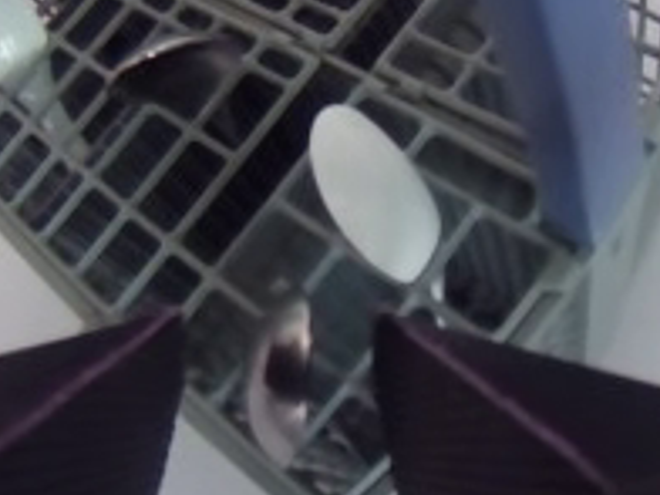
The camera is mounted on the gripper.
Point (200, 82) is more remote from the camera than point (557, 294) by 4 centimetres.
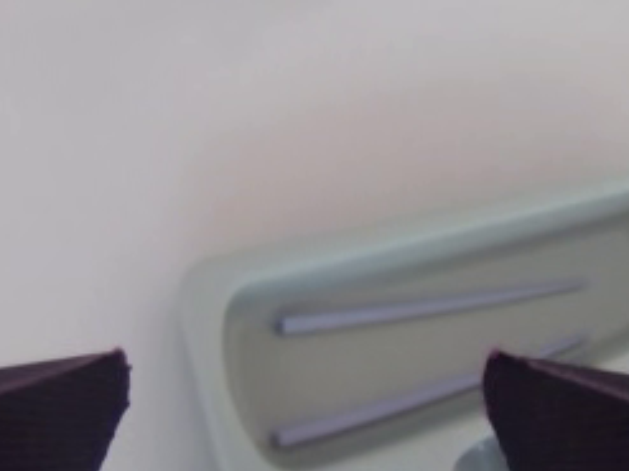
Point (182, 212) is more remote from the camera than the tray at (222, 301) by 4 centimetres.
